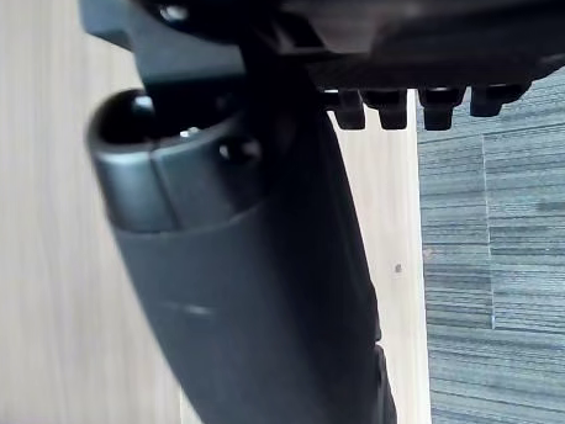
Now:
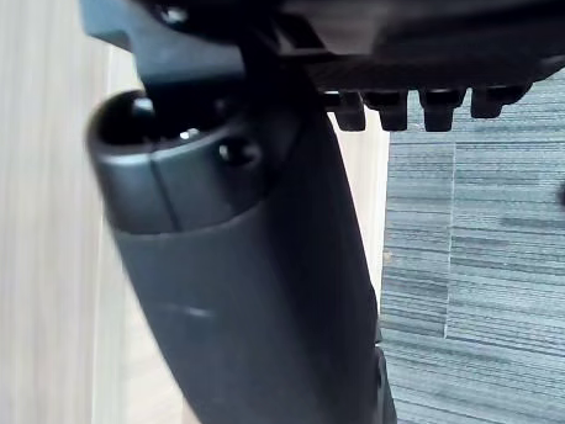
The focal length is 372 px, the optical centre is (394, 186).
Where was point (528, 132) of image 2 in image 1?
[556, 114]
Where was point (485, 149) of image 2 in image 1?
[513, 137]
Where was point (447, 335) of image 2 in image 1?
[495, 326]
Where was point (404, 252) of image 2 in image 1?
[443, 247]
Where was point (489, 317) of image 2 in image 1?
[536, 304]
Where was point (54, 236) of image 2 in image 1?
hidden
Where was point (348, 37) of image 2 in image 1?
on the gripper
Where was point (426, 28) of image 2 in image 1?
on the gripper
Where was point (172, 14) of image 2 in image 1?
on the gripper
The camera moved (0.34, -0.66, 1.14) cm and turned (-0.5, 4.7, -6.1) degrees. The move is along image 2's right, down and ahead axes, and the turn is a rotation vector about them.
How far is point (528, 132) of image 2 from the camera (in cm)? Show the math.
Same point in image 1: (556, 114)
Lens distortion: small
Corrected for the turn = (556, 114) rotated by (0.5, -4.7, 6.1) degrees = (528, 129)
Parallax in y = 129 - 132 = -3 px, too small to triangulate
Depth ≈ 57.8 cm
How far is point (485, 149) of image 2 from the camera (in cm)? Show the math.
Same point in image 1: (513, 137)
Lens distortion: small
Corrected for the turn = (513, 137) rotated by (0.5, -4.7, 6.1) degrees = (485, 146)
Parallax in y = 146 - 149 = -3 px, too small to triangulate
Depth ≈ 59.9 cm
